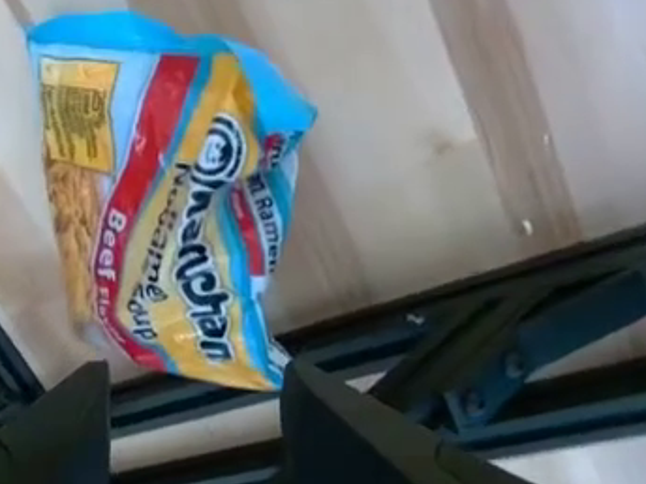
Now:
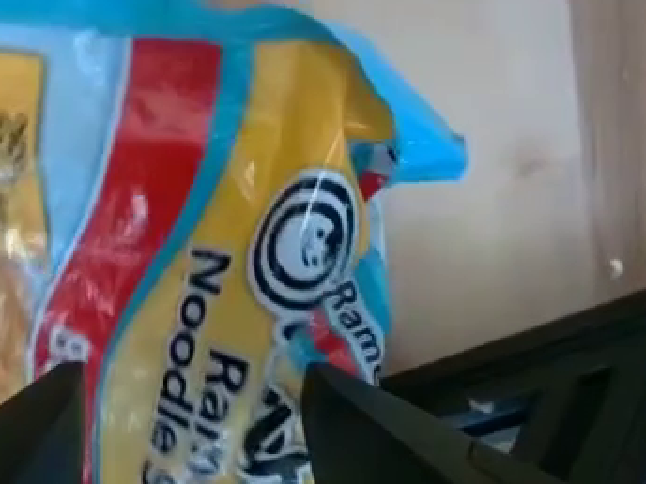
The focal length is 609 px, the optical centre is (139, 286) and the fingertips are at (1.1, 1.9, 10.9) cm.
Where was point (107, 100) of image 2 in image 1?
[142, 85]
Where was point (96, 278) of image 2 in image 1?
[132, 181]
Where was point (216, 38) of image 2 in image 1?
[198, 53]
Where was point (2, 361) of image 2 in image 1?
[86, 231]
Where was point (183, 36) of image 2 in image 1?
[184, 52]
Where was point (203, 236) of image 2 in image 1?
[180, 156]
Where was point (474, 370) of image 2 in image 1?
[421, 300]
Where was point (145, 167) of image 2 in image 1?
[155, 119]
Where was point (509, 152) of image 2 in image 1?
[425, 136]
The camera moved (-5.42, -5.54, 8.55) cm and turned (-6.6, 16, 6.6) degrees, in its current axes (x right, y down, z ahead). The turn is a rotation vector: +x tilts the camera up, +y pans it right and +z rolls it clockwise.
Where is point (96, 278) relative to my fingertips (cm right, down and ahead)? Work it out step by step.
Match in image 1: (132, 181)
Lens distortion: small
Corrected for the turn = (132, 181) rotated by (6.6, -16, -6.6) degrees = (-63, 112)
Disparity in y = 112 - 278 = -166 px
Pixels from centre = 112 - 286 = -174 px
Depth = (focal length * move down - pixels from centre * move ahead) / disparity = (609 * (-5.54) - (-174) * 8.55) / (-166) = (-3373.86 - (-1487.7)) / (-166) = -1886.16 / (-166) = 11.4 cm
Right of the camera = (x - centre x) * depth / focal length = (96 - 139) * 11.4 / 609 = -0.8 cm
Down from the camera = (y - centre y) * depth / focal length = (278 - 286) * 11.4 / 609 = -0.1 cm
From the fingertips = (right, down, depth) - fingertips = (-0.8, -0.1, 11.4) - (1.1, 1.9, 10.9) = (-1.9, -2.0, 0.5) cm
Between the fingers? maybe
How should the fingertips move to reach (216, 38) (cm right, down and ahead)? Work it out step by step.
Match in image 1: (198, 53)
Lens distortion: small
Corrected for the turn = (198, 53) rotated by (6.6, -16, -6.6) degrees = (-9, -33)
Disparity in x = -9 - 216 = -225 px
Pixels from centre = -9 - 139 = -148 px
Depth = (focal length * move right - pixels from centre * move ahead) / disparity = (609 * (-5.42) - (-148) * 8.55) / (-225) = (-3300.78 - (-1265.4)) / (-225) = -2035.38 / (-225) = 9.0 cm
Right of the camera = (x - centre x) * depth / focal length = (216 - 139) * 9.0 / 609 = 1.1 cm
Down from the camera = (y - centre y) * depth / focal length = (38 - 286) * 9.0 / 609 = -3.7 cm
From the fingertips = (right, down, depth) - fingertips = (1.1, -3.7, 9.0) - (1.1, 1.9, 10.9) = (0.0, -5.6, -1.9) cm
Between the fingers? no
